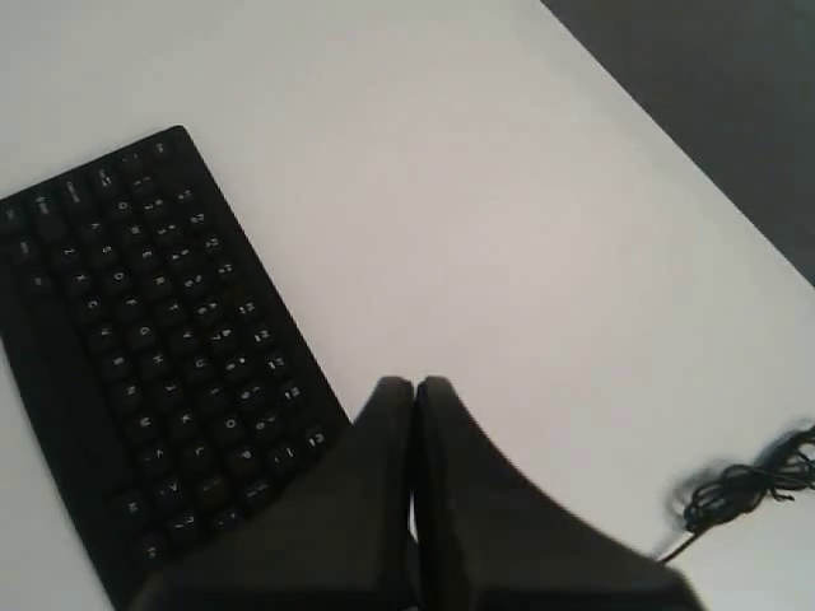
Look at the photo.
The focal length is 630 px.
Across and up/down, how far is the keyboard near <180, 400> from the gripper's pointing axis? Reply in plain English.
In gripper coordinates, pointing the fingers straight at the keyboard near <180, 400> calls for a shift of 0.121 m left and 0.105 m down.
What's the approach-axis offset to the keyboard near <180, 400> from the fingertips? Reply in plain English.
The approach-axis offset between the TCP and the keyboard near <180, 400> is 0.196 m.
